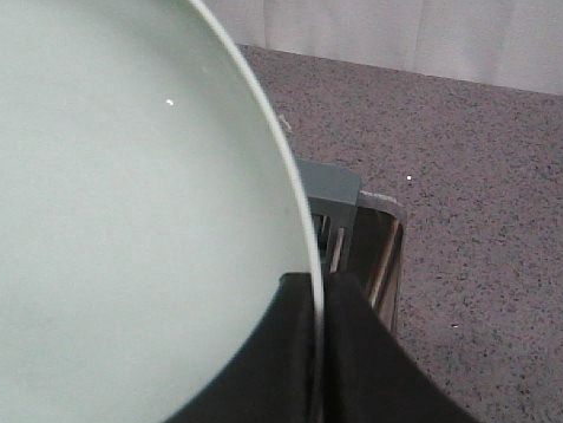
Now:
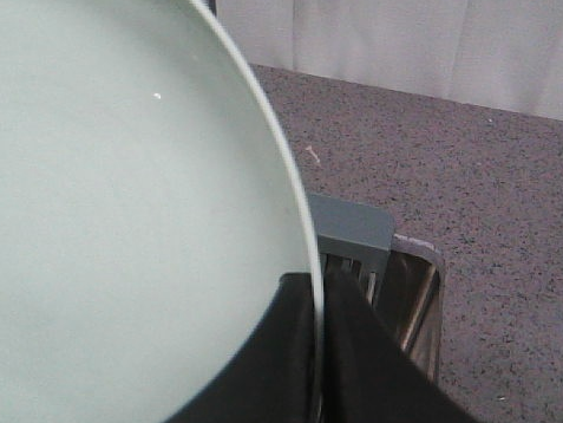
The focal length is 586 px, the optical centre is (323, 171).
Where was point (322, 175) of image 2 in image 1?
[293, 140]
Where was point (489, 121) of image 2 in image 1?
[450, 90]
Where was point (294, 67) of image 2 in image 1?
[266, 45]
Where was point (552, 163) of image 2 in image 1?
[508, 126]
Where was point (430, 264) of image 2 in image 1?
[394, 217]
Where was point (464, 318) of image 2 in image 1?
[423, 260]
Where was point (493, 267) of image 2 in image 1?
[451, 217]
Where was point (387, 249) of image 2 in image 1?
[354, 204]
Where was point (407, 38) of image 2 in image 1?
[372, 13]
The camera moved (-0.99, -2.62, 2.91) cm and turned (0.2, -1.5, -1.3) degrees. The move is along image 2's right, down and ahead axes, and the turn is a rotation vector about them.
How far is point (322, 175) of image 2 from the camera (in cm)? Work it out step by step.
Same point in image 1: (293, 140)
Lens distortion: small
With the camera's turn undone = (293, 140) rotated by (-0.2, 1.5, 1.3) degrees = (309, 142)
Parallax in y = 142 - 175 = -33 px
Pixels from centre = 142 - 171 = -29 px
Depth = (focal length * move down - pixels from centre * move ahead) / parallax = (586 * (-2.62) - (-29) * 2.91) / (-33) = (-1535.32 - (-84.39)) / (-33) = -1450.93 / (-33) = 44.0 cm
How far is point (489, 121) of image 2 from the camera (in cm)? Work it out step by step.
Same point in image 1: (450, 90)
Lens distortion: small
With the camera's turn undone = (450, 90) rotated by (-0.2, 1.5, 1.3) degrees = (468, 95)
Parallax in y = 95 - 121 = -26 px
Pixels from centre = 95 - 171 = -76 px
Depth = (focal length * move down - pixels from centre * move ahead) / parallax = (586 * (-2.62) - (-76) * 2.91) / (-26) = (-1535.32 - (-221.16)) / (-26) = -1314.16 / (-26) = 50.5 cm
